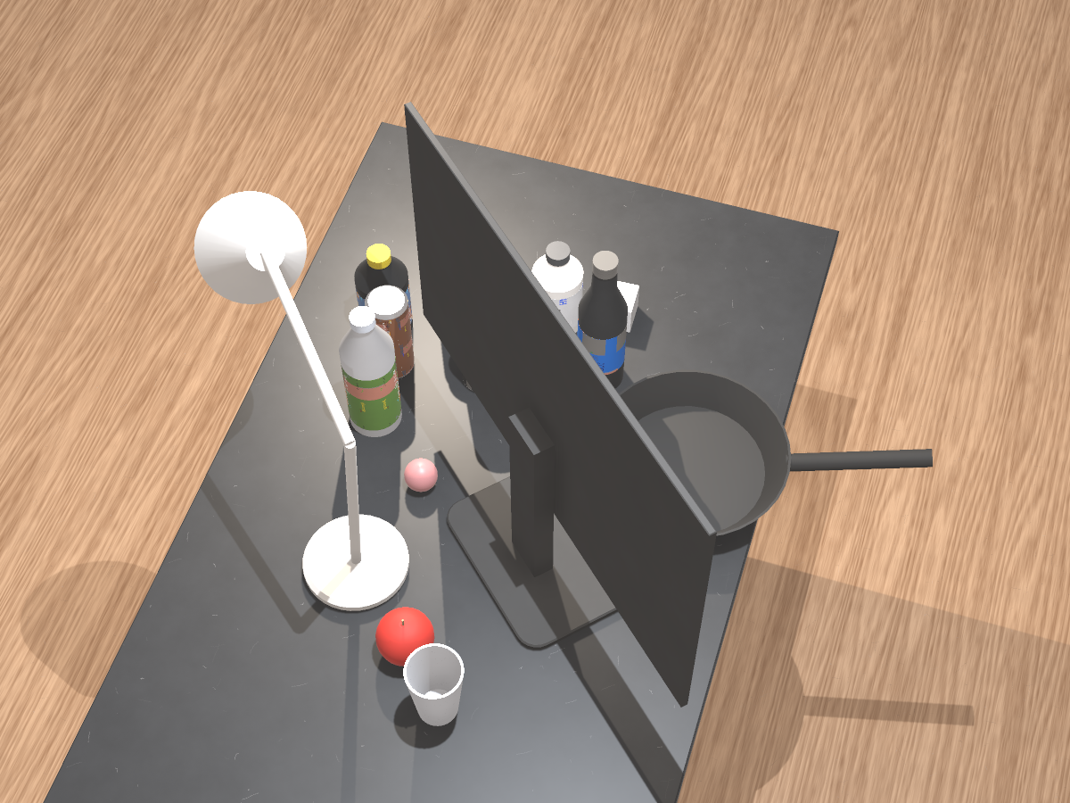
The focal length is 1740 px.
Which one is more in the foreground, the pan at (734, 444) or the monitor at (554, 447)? The monitor is nearer.
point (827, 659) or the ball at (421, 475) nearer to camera The ball at (421, 475) is nearer the lens.
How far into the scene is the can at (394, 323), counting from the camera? The depth is 7 ft.
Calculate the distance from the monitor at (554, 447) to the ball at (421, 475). 1 ft
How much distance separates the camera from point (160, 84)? That's 12 ft.
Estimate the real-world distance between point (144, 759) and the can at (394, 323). 2 ft or so.
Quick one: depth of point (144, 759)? Estimated at 6 ft.
